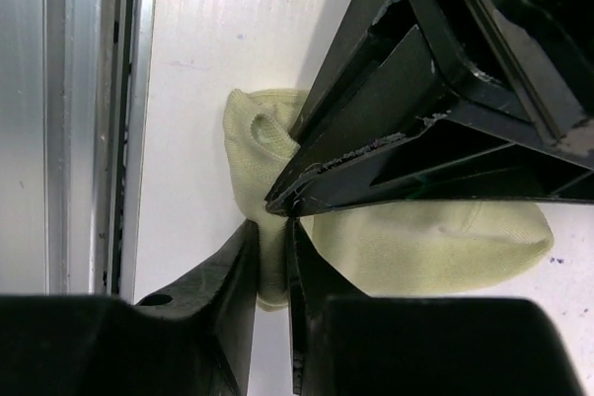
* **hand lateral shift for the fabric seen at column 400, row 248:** Right by 51 millimetres
